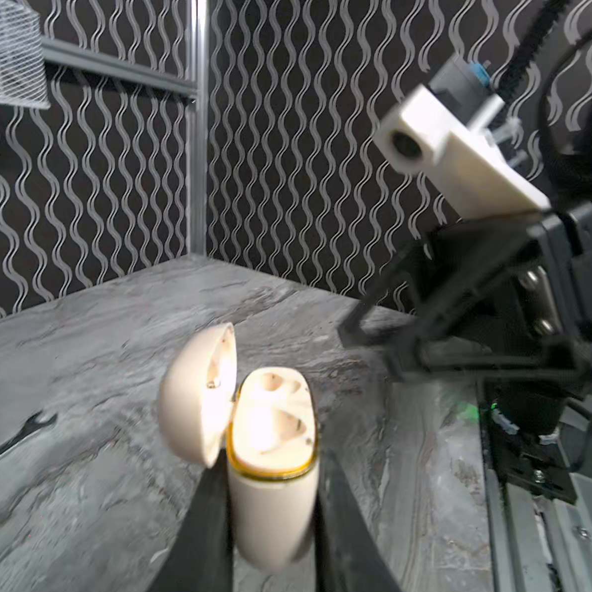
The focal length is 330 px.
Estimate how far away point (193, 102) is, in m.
0.866
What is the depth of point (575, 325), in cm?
14.5
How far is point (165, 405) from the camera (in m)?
0.076
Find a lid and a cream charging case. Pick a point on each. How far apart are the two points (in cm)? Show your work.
Lid: at (194, 400), depth ≈ 7.4 cm
Cream charging case: at (271, 539), depth ≈ 6.8 cm
Gap across the image ≈ 3.0 cm
Depth gap = 7.4 - 6.8 = 0.6 cm
Distance = √(gap across the image² + depth gap²) = √(3.0² + 0.6²) = 3.1 cm
